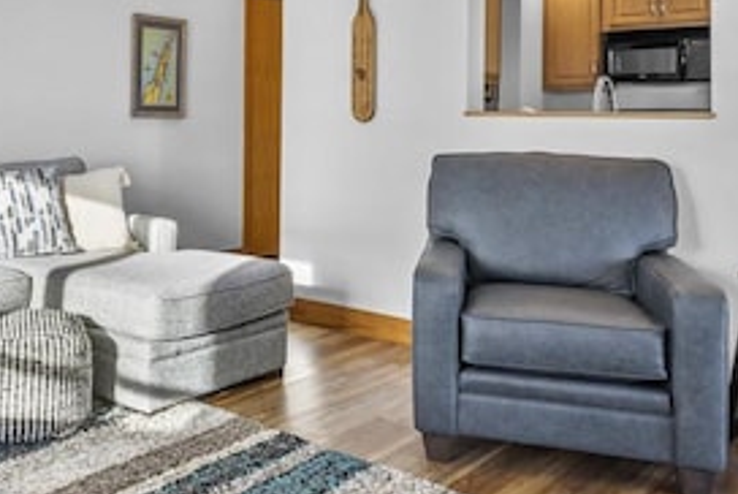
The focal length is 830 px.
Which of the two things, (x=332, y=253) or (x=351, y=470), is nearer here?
(x=351, y=470)

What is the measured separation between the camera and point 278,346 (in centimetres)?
349

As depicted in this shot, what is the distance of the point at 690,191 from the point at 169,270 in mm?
2005

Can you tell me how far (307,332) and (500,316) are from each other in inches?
69.2

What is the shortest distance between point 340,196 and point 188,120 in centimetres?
153

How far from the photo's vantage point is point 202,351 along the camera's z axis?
3113 millimetres

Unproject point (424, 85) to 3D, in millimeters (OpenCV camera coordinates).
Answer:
(245, -766, 3967)

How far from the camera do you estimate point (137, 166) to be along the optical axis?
16.1 ft

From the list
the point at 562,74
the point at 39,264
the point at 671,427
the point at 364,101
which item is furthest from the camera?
the point at 562,74

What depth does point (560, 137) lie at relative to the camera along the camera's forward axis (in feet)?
12.1

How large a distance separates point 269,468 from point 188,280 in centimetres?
79

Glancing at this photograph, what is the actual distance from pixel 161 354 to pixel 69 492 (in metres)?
0.70

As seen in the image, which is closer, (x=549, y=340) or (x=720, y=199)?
(x=549, y=340)

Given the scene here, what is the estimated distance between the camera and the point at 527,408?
9.04 ft

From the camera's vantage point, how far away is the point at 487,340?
2.73m

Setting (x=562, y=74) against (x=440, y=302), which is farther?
(x=562, y=74)

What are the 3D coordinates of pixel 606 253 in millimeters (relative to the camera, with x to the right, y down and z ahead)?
(802, 1, 3203)

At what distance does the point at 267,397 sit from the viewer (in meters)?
3.29

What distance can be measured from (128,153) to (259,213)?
1.39 metres

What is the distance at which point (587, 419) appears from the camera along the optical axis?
8.94ft

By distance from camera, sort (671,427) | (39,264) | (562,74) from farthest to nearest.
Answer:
(562,74), (39,264), (671,427)

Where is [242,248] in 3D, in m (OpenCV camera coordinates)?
(-0.92, 0.01, 5.98)

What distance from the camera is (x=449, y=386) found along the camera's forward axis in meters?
2.76
